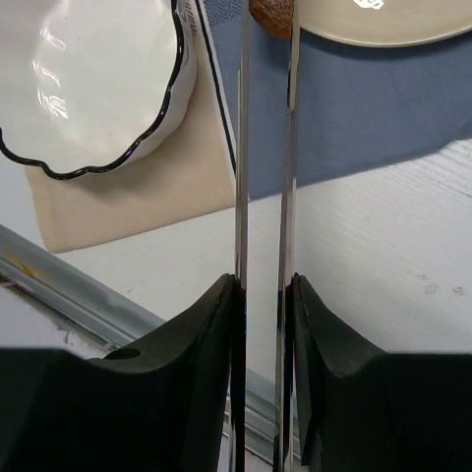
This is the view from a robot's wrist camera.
Distance from the claw tips to the plate seen at (374, 24) is estimated at 153 millimetres.
Relative to the gripper, the scalloped white bowl seen at (81, 88) is on the left.
Measured along the approach axis, the fingertips are short of the scalloped white bowl seen at (81, 88) by 151 millimetres.
